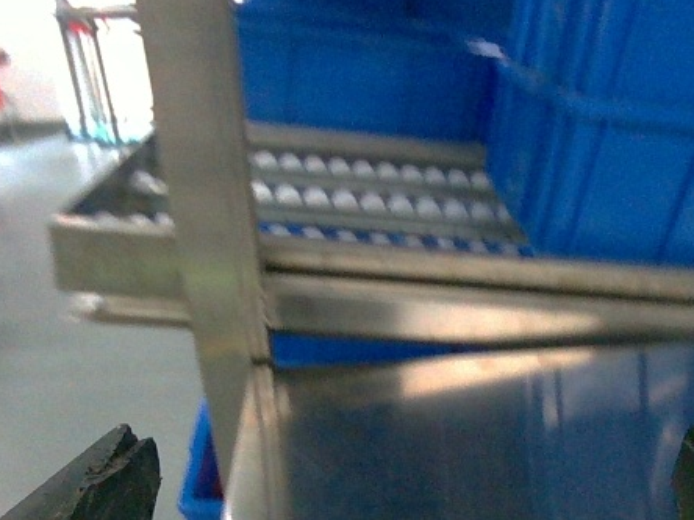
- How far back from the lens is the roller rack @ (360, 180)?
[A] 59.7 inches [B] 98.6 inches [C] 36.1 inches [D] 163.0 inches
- [C]
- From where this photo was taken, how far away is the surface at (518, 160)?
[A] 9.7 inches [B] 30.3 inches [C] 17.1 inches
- [B]
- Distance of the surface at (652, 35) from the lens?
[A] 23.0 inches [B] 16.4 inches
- [A]
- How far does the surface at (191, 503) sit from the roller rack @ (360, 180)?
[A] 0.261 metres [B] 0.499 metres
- [B]
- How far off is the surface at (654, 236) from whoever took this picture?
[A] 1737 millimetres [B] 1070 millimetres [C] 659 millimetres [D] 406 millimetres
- [C]
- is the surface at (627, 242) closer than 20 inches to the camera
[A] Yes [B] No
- [B]
